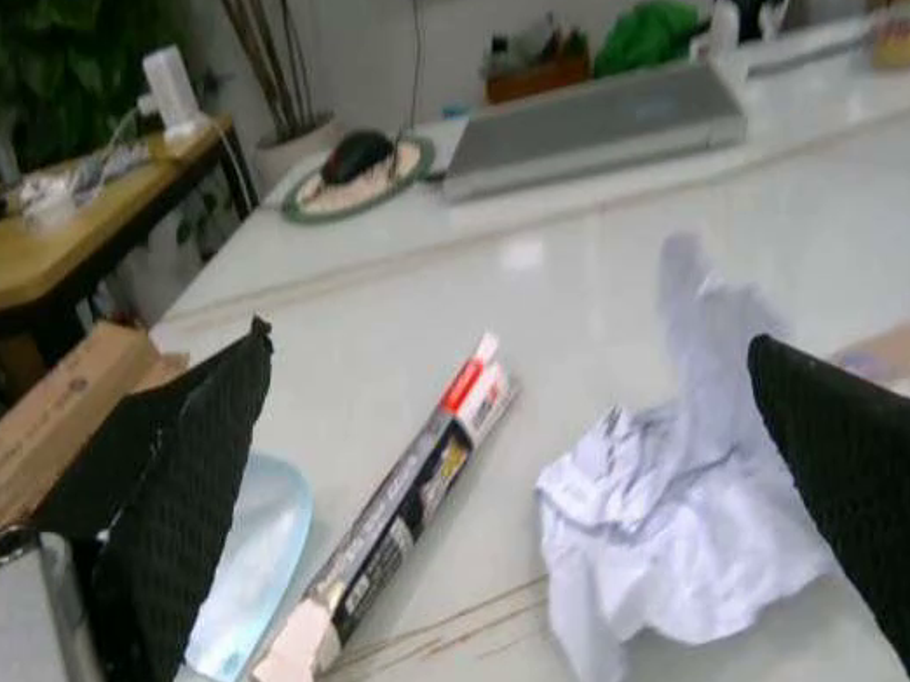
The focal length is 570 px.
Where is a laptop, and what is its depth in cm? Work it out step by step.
Position in the image: (638, 117)
Opposite edges: (453, 156), (735, 98)
Span in pixels = √((735 - 453)² + (156 - 98)²) = 288 px
Physical span ≈ 30.6 cm
Depth = focal length · physical span / span in pixels = 570 · 30.6 / 288 = 60.6 cm
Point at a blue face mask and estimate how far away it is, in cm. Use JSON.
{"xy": [271, 524], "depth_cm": 34.4}
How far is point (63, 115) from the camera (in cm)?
211.4
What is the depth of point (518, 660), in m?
0.247
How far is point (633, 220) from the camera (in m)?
0.494
